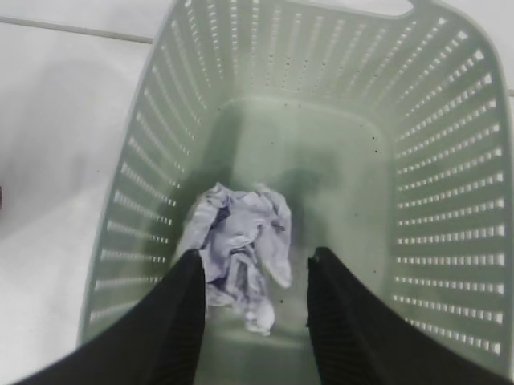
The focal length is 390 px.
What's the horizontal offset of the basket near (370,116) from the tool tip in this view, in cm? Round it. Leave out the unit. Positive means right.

8

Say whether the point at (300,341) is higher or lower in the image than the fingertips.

lower

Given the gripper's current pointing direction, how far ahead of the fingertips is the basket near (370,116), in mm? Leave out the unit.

140

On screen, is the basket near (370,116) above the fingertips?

yes

